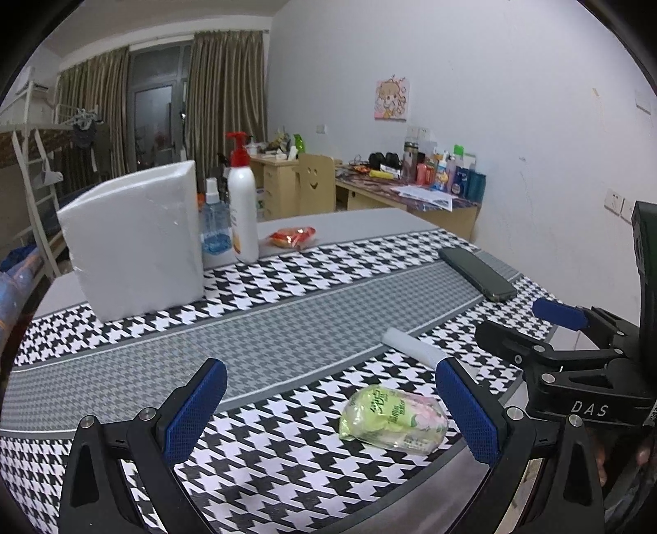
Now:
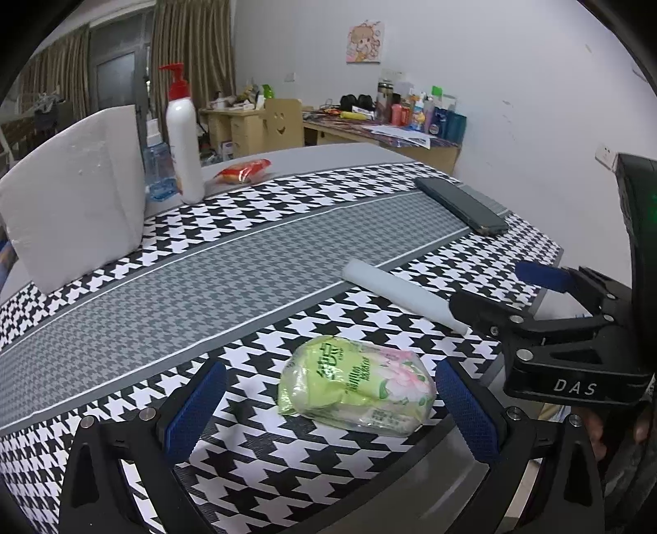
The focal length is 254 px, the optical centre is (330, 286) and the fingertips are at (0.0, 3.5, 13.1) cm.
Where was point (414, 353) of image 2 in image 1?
[433, 399]
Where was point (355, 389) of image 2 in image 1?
[395, 420]
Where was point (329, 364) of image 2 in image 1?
[378, 404]
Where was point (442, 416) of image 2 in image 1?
[452, 442]
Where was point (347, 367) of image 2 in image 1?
[390, 405]
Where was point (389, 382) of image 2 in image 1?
[417, 416]
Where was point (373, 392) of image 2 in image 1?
[407, 422]
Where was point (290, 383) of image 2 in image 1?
[351, 416]
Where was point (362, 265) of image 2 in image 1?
[397, 332]
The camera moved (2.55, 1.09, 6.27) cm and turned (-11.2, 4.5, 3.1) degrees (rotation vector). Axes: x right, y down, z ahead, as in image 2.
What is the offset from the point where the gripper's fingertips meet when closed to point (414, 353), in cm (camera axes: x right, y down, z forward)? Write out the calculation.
In image 1: (433, 399)
Lens distortion: too large to triangulate
Estimated depth ≈ 14.7 cm
Right of the camera ≈ 5.2 cm
Down from the camera ≈ 4.2 cm
From the fingertips = (right, down, depth) - fingertips = (5.2, 4.2, 14.7) - (0.0, 3.5, 13.1) = (5.2, 0.7, 1.6) cm
Between the fingers? no
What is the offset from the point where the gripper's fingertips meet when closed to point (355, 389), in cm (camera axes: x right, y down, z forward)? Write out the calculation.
In image 1: (395, 420)
Lens distortion: too large to triangulate
Estimated depth ≈ 11.3 cm
Right of the camera ≈ 1.2 cm
Down from the camera ≈ 4.9 cm
From the fingertips = (right, down, depth) - fingertips = (1.2, 4.9, 11.3) - (0.0, 3.5, 13.1) = (1.2, 1.4, -1.8) cm
Between the fingers? yes
